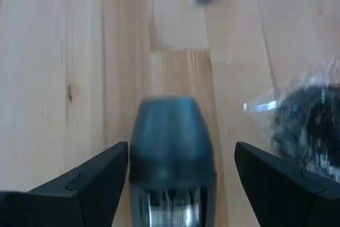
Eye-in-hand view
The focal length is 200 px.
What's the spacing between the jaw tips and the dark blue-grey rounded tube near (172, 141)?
Looks like 0.6 in.
